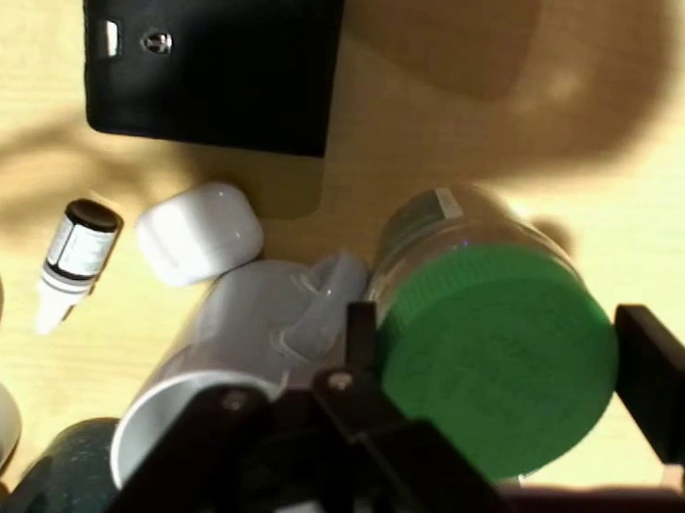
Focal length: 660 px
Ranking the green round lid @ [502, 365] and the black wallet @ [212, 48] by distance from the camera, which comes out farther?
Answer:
The farther one is the black wallet.
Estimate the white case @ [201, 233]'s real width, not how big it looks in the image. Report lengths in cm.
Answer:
About 5.9 cm, judging by the image.
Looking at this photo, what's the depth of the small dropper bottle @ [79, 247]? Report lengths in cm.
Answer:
31.8 cm or so.
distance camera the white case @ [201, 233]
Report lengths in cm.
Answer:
The camera is 32.4 cm from the white case @ [201, 233].
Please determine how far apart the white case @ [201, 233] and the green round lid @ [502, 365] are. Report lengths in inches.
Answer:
Approximately 8.3 in.
